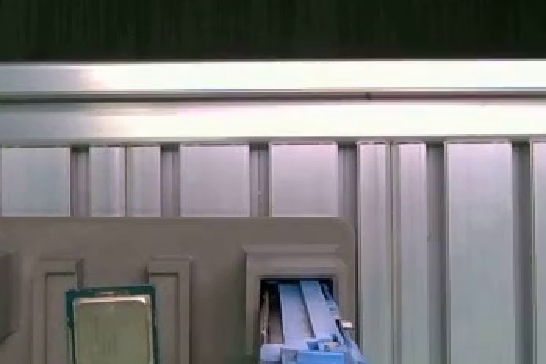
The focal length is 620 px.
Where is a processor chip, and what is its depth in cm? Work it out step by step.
Position in the image: (111, 321)
Edges: (70, 334), (156, 329)
Size in the image = √((156 − 70)² + (334 − 329)²) = 86 px
True size ≈ 3.5 cm
Distance = focal length × true size ÷ size in the image = 620 × 3.5 ÷ 86 = 25.2 cm
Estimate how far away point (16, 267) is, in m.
0.262
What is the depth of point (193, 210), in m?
0.275
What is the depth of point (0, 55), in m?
1.081
